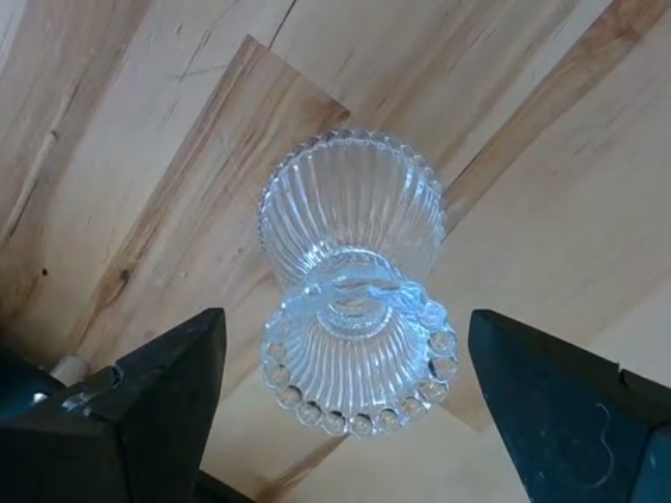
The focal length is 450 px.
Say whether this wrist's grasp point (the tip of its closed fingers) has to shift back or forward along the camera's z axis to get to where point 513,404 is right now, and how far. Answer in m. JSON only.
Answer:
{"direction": "back", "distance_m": 0.022}

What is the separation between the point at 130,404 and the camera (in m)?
0.061

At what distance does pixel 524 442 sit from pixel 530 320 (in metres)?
0.112

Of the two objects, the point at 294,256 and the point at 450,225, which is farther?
the point at 450,225

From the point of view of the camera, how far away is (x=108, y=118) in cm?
16.0

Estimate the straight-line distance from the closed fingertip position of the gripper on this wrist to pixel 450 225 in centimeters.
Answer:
8.1

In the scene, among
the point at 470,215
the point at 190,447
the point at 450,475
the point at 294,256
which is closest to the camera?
the point at 190,447

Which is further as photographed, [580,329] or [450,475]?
[450,475]

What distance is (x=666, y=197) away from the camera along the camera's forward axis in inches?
6.61

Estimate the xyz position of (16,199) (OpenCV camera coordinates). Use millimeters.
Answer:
(-129, -21, 173)

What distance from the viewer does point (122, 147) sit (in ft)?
0.539

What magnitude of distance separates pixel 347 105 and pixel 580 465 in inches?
4.93

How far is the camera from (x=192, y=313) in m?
0.190

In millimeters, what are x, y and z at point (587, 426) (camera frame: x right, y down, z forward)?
(37, 26, 69)

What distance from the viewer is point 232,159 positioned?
0.543 ft

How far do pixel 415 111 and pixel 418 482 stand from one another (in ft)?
0.573

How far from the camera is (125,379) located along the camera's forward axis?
0.067 meters

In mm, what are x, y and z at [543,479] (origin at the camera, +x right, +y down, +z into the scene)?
(36, 40, 81)

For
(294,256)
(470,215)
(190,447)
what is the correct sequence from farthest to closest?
(470,215), (294,256), (190,447)

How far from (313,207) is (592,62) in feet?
0.334

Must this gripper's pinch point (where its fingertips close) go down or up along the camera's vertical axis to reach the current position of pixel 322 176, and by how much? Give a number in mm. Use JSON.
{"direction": "up", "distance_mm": 45}

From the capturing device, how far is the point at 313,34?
15.0cm

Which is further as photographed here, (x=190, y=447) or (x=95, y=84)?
(x=95, y=84)

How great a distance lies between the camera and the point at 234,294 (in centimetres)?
18.6

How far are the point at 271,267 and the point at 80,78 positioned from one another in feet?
0.321

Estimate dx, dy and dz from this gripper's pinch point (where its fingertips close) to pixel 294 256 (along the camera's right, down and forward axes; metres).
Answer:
(-0.016, -0.019, 0.038)

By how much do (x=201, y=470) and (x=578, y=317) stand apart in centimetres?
18.9
